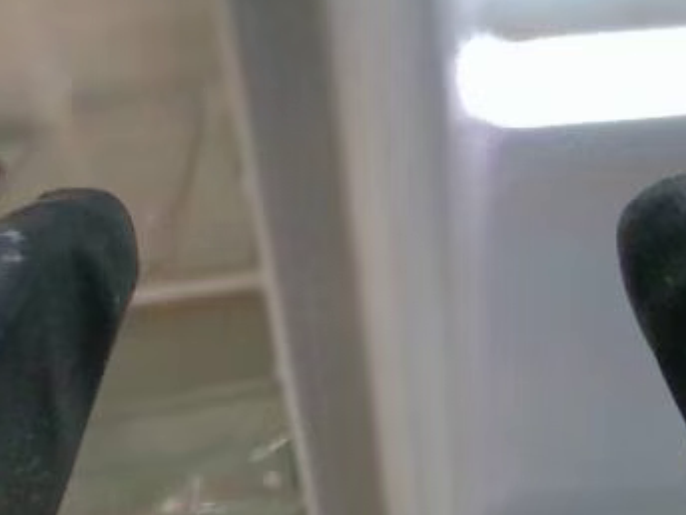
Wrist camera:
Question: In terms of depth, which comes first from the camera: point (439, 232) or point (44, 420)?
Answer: point (44, 420)

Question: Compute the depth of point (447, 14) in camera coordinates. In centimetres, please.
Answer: 14.3

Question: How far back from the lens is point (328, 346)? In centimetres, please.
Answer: 28.7

